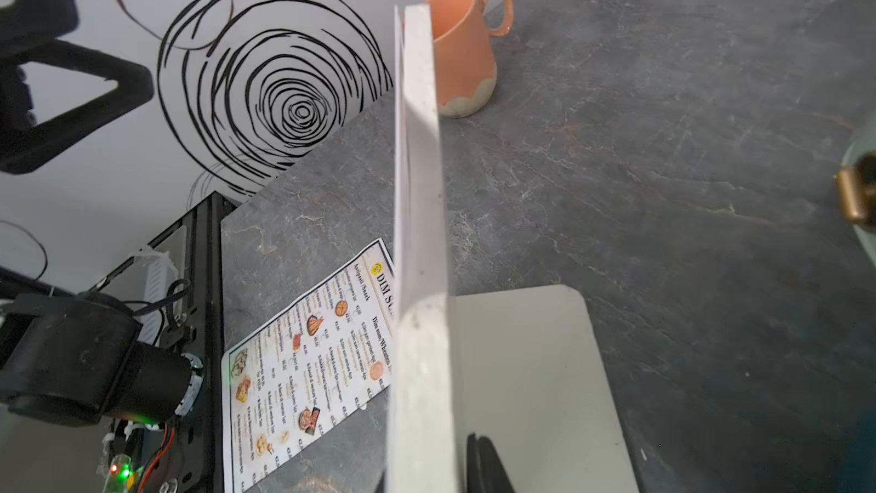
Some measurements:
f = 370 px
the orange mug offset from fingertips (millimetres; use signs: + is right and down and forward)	[20, -76, 350]
